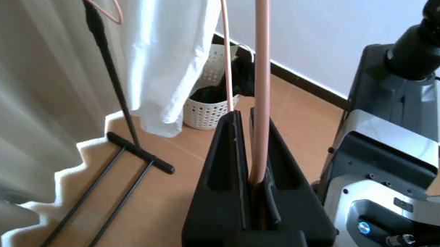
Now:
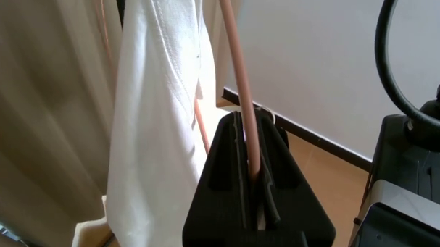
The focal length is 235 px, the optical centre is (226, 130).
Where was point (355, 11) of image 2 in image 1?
out of view
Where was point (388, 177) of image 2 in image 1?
[363, 106]
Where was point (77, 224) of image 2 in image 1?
[56, 173]
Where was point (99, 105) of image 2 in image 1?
[54, 43]
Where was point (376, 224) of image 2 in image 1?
[349, 151]
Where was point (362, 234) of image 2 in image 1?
[335, 161]
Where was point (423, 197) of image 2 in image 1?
[394, 123]
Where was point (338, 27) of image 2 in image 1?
out of view
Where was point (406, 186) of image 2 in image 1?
[379, 114]
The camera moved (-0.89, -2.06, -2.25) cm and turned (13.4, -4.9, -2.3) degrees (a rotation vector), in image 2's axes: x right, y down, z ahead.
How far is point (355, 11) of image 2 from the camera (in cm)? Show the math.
Match in image 1: out of view, so can't triangulate
Depth by eye: about 111.3 cm
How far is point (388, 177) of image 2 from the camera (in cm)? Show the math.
Match in image 1: (363, 106)
Lens distortion: small
Corrected for the turn = (363, 106) rotated by (-13.4, 4.9, 2.3) degrees = (392, 168)
Parallax in y = 168 - 177 = -9 px, too small to triangulate
Depth by eye: about 41.9 cm
